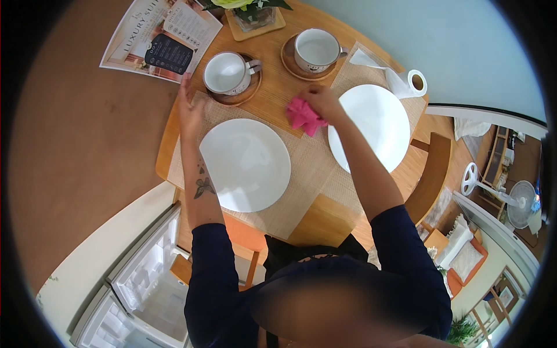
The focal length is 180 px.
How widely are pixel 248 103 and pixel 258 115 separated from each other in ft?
0.134

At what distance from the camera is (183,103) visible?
30.5 centimetres

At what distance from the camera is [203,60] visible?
0.384 metres

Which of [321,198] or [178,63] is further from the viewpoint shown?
[321,198]

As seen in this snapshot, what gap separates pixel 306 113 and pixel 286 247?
0.429m

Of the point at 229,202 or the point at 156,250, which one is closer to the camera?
the point at 229,202

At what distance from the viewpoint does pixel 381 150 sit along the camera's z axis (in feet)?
1.465

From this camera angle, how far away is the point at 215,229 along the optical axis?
0.343 metres

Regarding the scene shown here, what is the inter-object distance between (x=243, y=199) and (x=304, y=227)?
20.4cm

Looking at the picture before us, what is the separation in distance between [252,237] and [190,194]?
2.274 feet

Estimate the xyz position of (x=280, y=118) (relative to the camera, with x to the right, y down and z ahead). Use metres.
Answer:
(0.001, -0.154, 0.440)

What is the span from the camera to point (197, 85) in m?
0.405

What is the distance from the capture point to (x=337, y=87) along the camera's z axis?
408 millimetres

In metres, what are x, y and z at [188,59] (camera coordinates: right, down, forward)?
(-0.240, -0.312, 0.345)

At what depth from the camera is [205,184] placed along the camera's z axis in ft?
1.183

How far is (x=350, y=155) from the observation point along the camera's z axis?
1.069ft

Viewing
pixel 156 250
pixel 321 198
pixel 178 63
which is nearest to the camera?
pixel 178 63

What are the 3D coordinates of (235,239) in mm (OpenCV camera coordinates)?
(-256, 352, 965)

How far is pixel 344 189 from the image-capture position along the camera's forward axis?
0.503 metres

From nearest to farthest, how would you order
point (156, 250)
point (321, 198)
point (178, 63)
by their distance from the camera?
point (178, 63) → point (321, 198) → point (156, 250)

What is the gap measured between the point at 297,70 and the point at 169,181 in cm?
50.3

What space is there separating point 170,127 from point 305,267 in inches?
20.26
